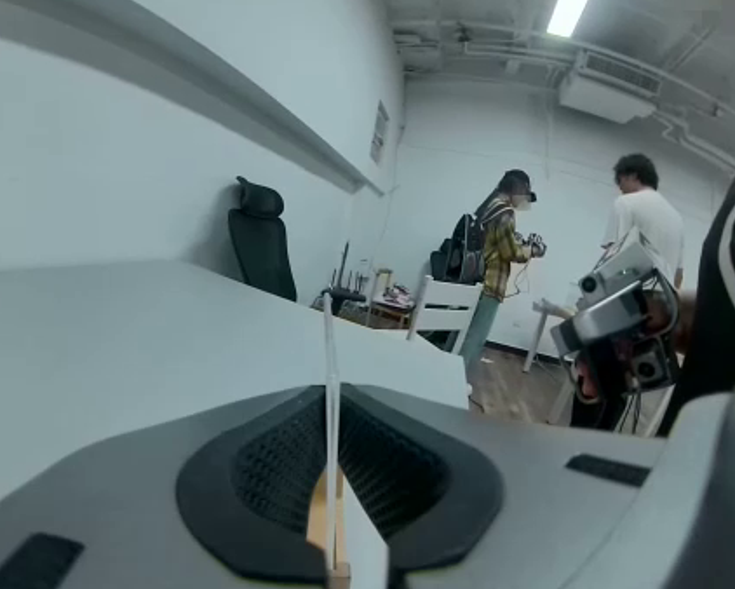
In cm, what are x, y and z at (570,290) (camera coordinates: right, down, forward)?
(213.8, -0.2, 247.8)

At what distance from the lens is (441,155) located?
2.541 metres

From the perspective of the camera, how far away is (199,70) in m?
0.587

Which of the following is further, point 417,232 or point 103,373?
point 417,232

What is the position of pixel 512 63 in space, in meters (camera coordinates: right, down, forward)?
(1.551, -2.237, 1.926)

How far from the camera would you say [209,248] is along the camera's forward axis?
37.31 inches

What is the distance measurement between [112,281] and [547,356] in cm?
351.7

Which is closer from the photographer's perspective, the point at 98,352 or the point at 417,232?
the point at 98,352

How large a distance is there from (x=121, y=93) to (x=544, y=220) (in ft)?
10.548

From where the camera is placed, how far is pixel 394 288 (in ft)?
7.301

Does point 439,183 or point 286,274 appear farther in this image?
point 439,183

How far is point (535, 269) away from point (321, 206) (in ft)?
7.342

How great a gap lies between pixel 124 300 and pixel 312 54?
1.305 meters

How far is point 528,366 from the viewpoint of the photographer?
7.969ft

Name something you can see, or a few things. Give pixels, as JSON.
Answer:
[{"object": "wooden holder", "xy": [330, 532]}, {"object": "card", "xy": [330, 384]}]

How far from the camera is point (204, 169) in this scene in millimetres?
798

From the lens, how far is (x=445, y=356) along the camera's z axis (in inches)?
23.50

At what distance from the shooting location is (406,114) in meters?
2.524
